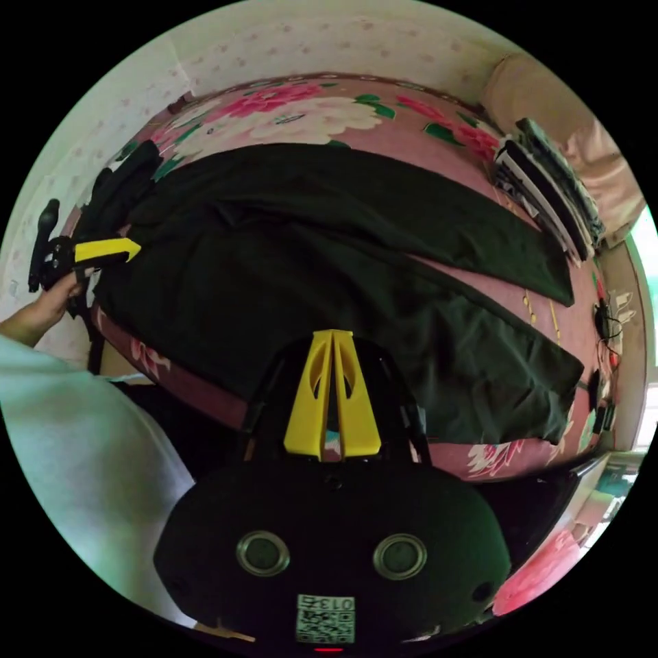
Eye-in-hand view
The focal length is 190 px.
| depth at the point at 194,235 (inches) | 11.3 |
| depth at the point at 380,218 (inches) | 11.4 |
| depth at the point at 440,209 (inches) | 11.8 |
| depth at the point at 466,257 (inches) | 11.2 |
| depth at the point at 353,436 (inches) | 2.5 |
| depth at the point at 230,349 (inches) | 10.4 |
